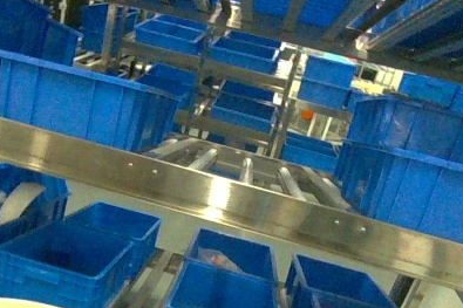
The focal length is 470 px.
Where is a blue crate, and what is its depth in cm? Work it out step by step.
Pixel: (101, 109)
Opposite edges: (72, 136), (89, 72)
Size in pixels = sqrt((89 - 72)^2 + (136 - 72)^2) = 66 px
Physical size ≈ 15.4 cm
Distance from the camera = focal length * physical size / size in pixels = 470 * 15.4 / 66 = 109.7 cm
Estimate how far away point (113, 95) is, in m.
1.036
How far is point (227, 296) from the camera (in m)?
1.681
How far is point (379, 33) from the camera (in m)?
1.623
